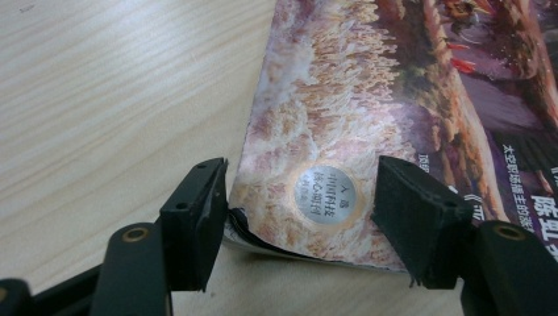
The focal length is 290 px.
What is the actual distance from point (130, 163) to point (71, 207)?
0.029 meters

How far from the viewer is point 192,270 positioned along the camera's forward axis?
0.226 feet

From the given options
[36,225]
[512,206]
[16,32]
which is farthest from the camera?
[16,32]

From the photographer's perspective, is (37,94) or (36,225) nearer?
(36,225)

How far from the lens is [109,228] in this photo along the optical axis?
0.384ft

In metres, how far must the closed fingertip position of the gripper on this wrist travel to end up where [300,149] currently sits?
0.013

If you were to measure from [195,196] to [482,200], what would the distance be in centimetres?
9.3

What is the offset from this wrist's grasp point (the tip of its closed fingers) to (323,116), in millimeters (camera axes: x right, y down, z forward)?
(8, -24, 2)

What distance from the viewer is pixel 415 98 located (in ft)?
0.396

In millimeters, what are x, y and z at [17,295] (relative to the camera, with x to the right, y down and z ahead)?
(-46, 24, 50)

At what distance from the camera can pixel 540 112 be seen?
12.7cm

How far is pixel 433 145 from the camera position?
107 millimetres

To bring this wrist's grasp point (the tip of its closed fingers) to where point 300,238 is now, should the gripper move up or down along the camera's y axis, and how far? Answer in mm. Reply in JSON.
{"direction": "down", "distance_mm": 23}

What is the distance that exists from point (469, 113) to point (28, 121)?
0.203 meters

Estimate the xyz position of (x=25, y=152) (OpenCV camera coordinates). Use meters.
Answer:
(-0.120, -0.003, 0.134)

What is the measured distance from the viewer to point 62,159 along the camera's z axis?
132mm

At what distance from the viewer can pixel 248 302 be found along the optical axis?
104 millimetres

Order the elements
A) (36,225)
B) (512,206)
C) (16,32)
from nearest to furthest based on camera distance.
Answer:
(512,206), (36,225), (16,32)

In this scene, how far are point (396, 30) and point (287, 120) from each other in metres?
0.083

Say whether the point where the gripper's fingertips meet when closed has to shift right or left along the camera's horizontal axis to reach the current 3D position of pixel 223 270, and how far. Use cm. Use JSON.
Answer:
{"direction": "left", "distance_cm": 3.1}

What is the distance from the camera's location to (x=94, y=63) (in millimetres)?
156

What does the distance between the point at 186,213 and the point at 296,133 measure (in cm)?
5.8

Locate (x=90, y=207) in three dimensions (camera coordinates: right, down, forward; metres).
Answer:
(-0.081, 0.021, 0.121)

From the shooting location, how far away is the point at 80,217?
0.119 m

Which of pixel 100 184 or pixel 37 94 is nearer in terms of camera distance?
pixel 100 184

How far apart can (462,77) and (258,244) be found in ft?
0.372
